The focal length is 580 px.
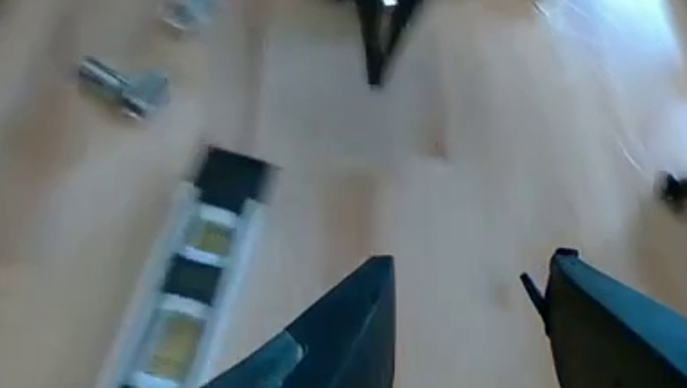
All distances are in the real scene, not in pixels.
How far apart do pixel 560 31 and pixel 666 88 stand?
0.11 m

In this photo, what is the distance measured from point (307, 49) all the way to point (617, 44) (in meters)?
0.30

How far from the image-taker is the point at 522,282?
0.36 m

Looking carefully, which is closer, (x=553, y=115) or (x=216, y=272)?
(x=216, y=272)

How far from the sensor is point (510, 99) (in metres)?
0.44

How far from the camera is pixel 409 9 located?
1.105ft

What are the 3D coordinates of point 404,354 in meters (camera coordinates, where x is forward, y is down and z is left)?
(0.318, 0.088, -0.034)

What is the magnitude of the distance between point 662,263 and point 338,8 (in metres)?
0.31

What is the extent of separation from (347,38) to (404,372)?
24.2 centimetres

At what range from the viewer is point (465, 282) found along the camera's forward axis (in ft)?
1.14

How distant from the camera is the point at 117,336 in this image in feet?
0.96

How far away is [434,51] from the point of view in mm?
446

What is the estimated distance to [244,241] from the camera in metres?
0.32

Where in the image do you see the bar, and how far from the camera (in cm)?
(187, 291), 29.5 cm

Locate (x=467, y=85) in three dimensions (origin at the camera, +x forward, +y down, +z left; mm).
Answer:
(435, -83, -95)

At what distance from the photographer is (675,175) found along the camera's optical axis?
44.4cm

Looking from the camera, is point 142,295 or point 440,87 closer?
point 142,295

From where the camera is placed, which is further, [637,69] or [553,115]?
[637,69]
